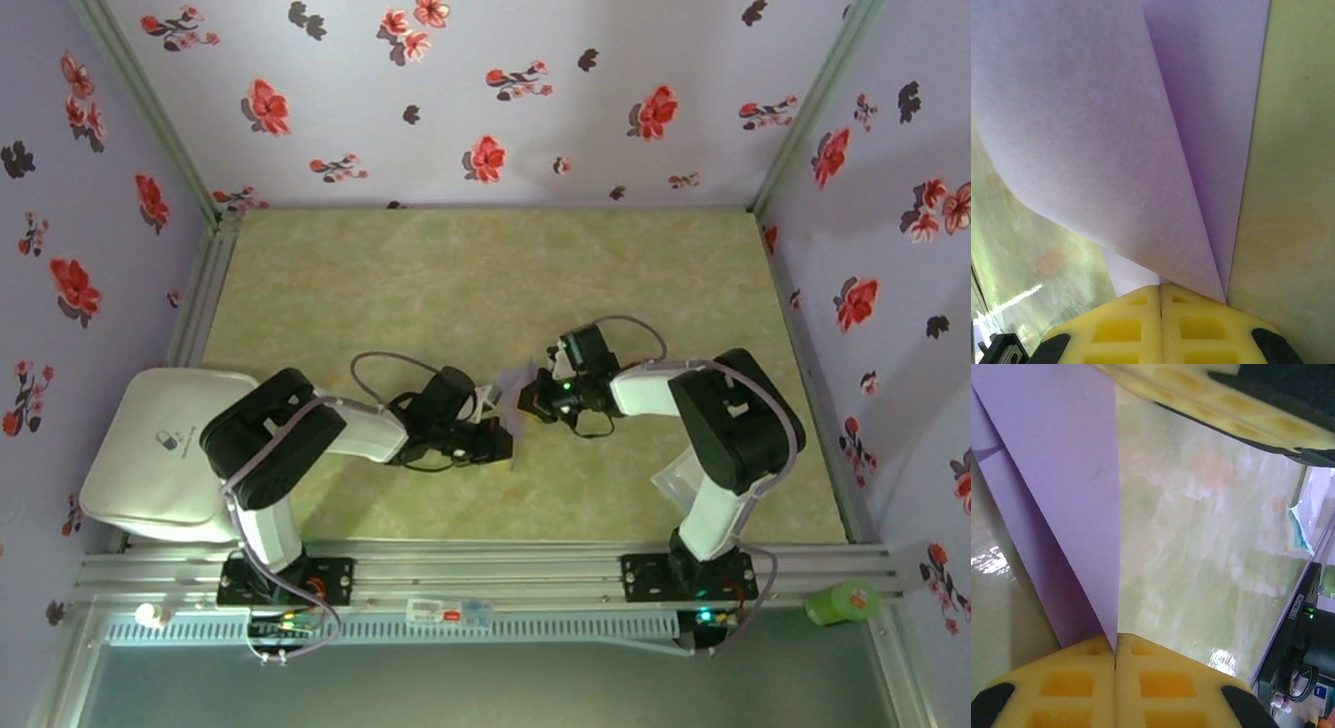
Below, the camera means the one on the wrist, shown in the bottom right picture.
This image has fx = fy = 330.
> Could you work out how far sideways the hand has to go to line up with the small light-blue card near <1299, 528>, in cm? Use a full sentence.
Measured left/right from the fingertips, the small light-blue card near <1299, 528> sits 16.8 centimetres to the right.
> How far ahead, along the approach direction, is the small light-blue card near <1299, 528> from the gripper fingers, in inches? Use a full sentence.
Projected onto the approach axis, the distance from the fingertips to the small light-blue card near <1299, 528> comes to 7.7 inches.
